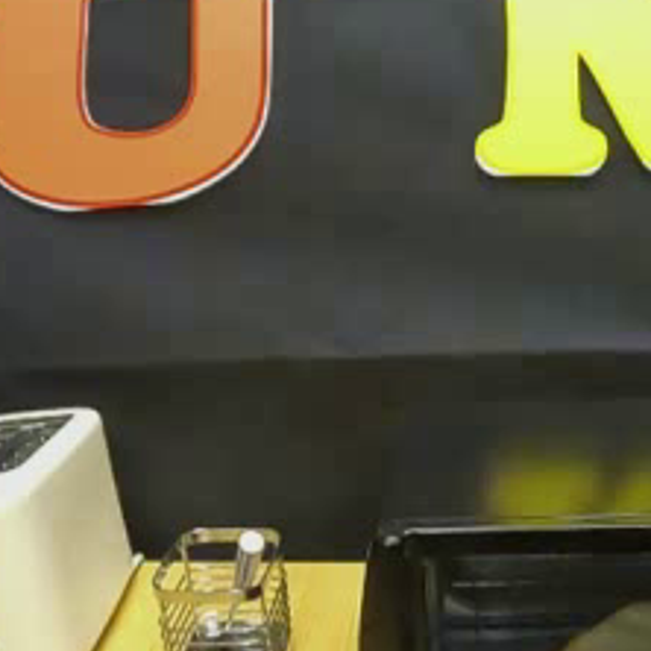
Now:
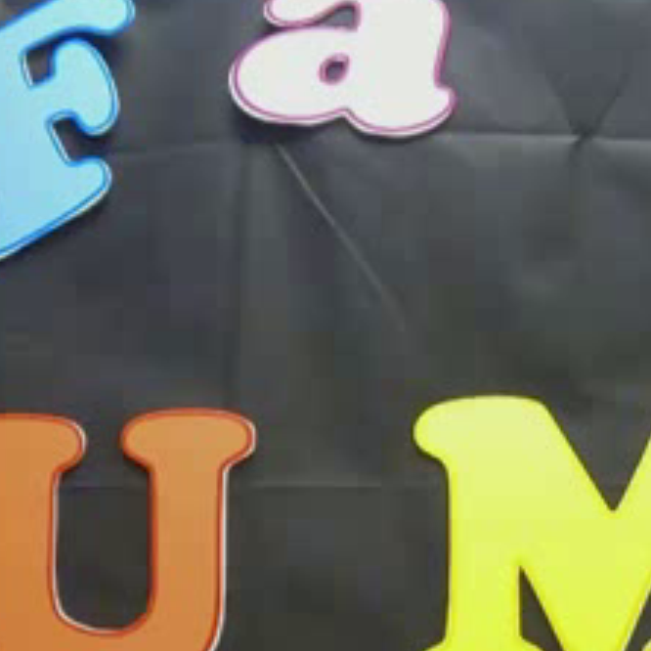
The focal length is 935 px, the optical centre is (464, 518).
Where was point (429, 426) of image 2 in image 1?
out of view
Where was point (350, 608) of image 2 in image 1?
[401, 93]
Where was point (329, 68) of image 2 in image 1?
out of view
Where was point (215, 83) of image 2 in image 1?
out of view
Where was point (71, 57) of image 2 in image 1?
out of view
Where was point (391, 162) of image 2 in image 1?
out of view
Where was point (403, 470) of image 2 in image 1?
out of view
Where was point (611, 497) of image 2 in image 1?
out of view
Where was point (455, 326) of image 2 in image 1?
out of view
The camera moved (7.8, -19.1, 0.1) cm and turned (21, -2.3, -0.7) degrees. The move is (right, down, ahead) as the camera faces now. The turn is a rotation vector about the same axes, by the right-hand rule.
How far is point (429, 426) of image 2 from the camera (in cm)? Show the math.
In image 1: out of view, so can't triangulate
Estimated depth: about 76.8 cm
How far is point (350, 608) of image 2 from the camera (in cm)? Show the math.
In image 1: (401, 93)
Lens distortion: too large to triangulate
Estimated depth: about 76.2 cm
